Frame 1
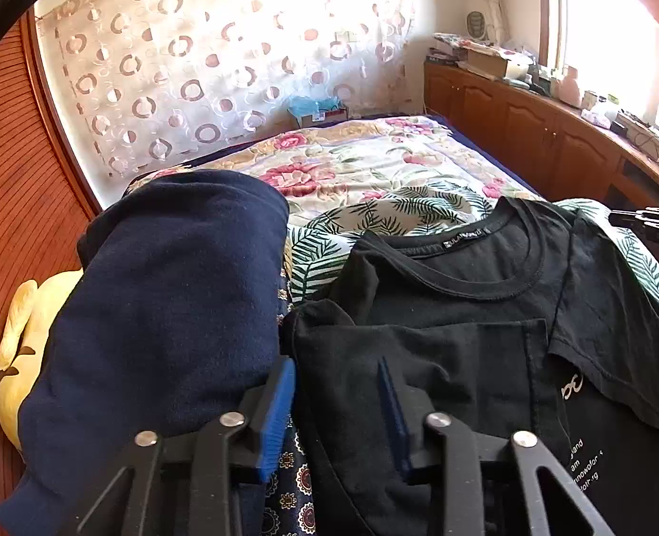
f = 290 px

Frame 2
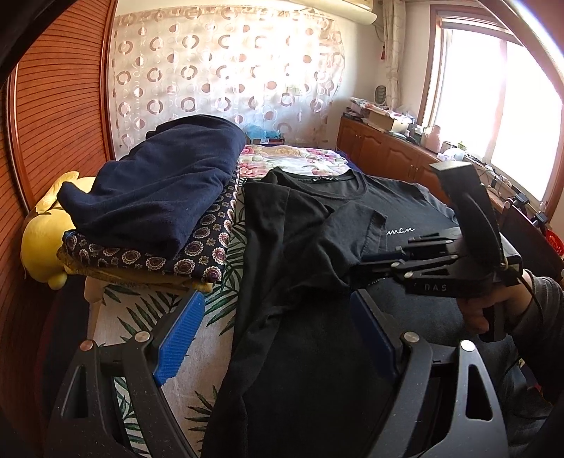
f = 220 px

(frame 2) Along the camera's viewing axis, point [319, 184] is 409 millimetres out.
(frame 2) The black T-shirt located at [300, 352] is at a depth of 156 millimetres.
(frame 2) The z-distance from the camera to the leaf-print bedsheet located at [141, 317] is 161 millimetres.
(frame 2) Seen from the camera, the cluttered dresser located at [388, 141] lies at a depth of 1526 millimetres.
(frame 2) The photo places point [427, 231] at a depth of 320 millimetres.
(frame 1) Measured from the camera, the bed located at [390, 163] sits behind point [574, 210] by 639 millimetres.
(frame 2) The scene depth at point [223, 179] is 231 millimetres.
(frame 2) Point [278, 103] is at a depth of 1778 millimetres.
